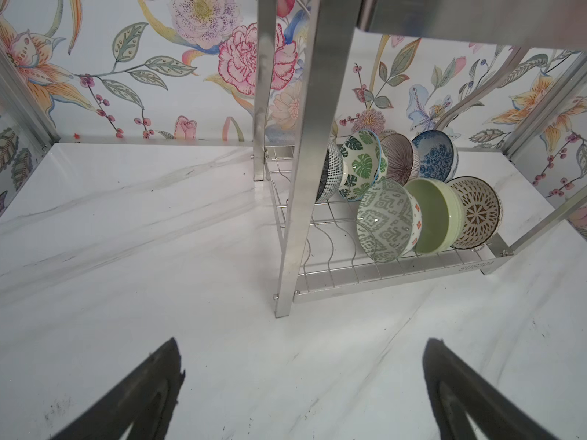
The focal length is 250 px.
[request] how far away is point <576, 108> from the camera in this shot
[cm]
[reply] Its depth is about 57.9 cm.
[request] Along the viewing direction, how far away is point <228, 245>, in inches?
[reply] Maybe 16.6 in.
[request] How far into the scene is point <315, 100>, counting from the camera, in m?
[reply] I'd say 0.134 m.
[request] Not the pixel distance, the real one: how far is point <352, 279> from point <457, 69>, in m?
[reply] Around 0.540 m.
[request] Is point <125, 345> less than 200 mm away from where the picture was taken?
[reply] no
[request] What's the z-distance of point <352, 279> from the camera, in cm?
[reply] 40.7 cm from the camera.
